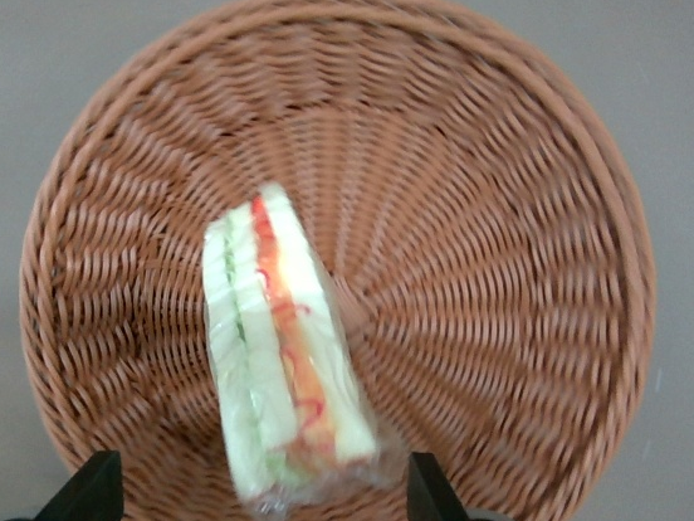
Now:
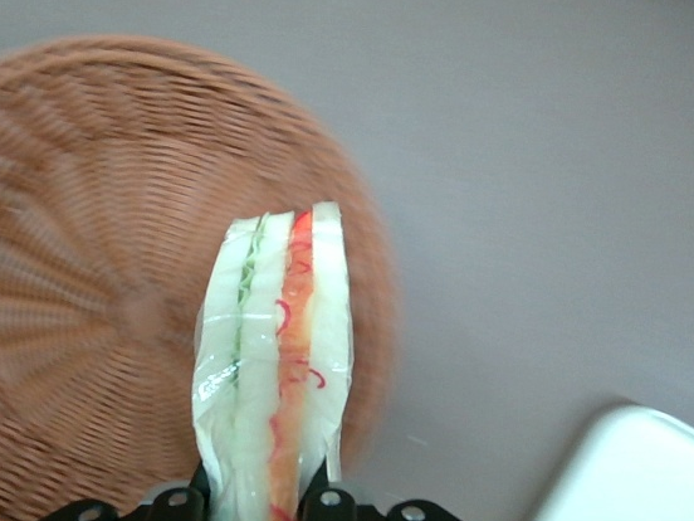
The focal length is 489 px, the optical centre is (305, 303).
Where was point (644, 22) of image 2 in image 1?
out of view
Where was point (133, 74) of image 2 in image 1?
[278, 39]
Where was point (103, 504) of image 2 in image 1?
on the gripper
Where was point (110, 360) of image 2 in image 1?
hidden
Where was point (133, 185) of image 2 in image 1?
[285, 174]
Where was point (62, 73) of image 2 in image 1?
[201, 59]
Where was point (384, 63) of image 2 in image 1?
out of view
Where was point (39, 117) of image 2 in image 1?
[177, 120]
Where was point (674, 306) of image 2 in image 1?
out of view
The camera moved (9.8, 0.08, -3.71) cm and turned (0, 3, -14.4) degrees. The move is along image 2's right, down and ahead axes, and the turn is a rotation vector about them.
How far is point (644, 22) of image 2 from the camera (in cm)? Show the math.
Same point in image 1: out of view, so can't triangulate
Depth by eye ≈ 30.0 cm
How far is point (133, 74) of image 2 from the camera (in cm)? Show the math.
Same point in image 1: (278, 39)
Lens distortion: small
With the camera's turn undone = (278, 39) rotated by (0, -3, 14.4) degrees = (319, 37)
Disparity in x = 319 − 133 = 186 px
Pixels from centre = 319 − 305 = 14 px
Depth = (focal length × move right − pixels from centre × move ahead) / disparity = (489 × 9.8 − 14 × (-3.71)) / 186 = (4792.2 − (-51.94)) / 186 = 4844.14 / 186 = 26.0 cm
